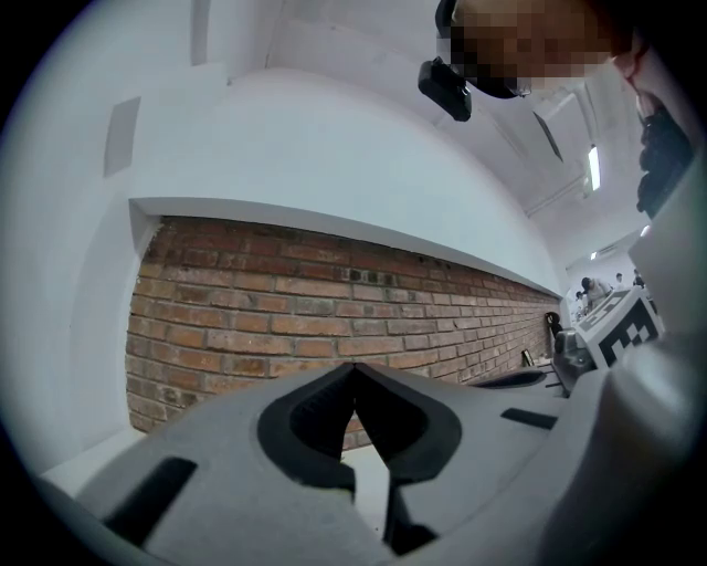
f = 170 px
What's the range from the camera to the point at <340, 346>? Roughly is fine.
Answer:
19 in
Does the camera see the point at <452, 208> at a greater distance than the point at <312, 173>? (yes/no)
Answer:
yes
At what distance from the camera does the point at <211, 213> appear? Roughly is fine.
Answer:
15 in
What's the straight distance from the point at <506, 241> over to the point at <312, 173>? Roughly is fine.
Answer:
51 in
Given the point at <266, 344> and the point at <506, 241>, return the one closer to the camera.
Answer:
the point at <266, 344>
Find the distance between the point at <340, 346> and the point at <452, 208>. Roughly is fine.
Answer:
31 in
